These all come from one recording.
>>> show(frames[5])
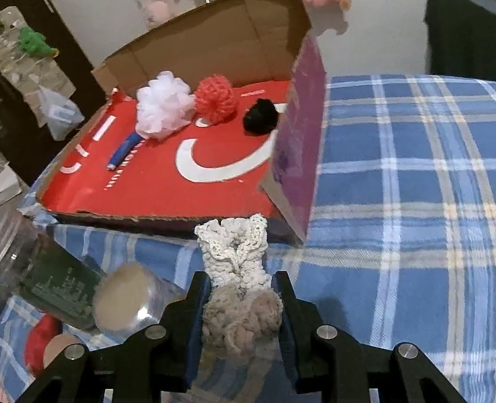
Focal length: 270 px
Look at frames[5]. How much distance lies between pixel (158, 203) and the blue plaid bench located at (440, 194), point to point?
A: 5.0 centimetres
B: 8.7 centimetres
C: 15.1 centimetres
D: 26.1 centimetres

D

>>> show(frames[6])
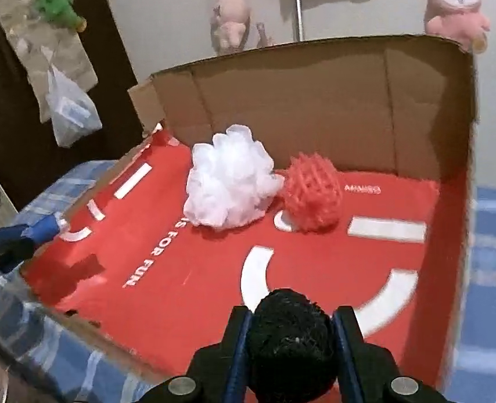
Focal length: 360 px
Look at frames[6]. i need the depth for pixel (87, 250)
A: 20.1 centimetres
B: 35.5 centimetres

B

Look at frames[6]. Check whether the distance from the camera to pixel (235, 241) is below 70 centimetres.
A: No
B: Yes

B

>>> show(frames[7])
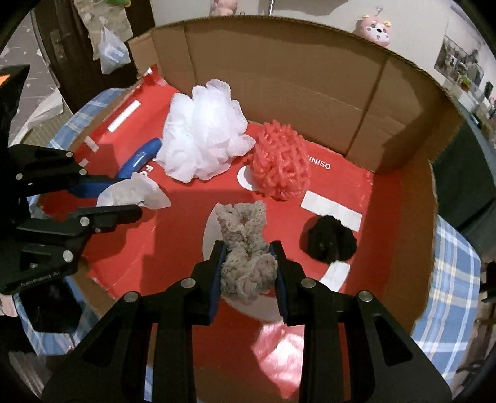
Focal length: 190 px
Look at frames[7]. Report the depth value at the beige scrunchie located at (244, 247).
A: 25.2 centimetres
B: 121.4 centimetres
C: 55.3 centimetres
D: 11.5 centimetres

D

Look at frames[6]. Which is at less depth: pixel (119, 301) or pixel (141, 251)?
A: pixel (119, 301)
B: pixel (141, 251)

A

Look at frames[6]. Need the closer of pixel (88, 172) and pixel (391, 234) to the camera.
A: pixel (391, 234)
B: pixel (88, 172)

A

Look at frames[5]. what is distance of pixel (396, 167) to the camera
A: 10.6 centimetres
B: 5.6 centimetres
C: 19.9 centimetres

C

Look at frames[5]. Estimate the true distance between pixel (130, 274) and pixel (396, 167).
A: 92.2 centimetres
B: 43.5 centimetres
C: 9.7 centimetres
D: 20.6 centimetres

D

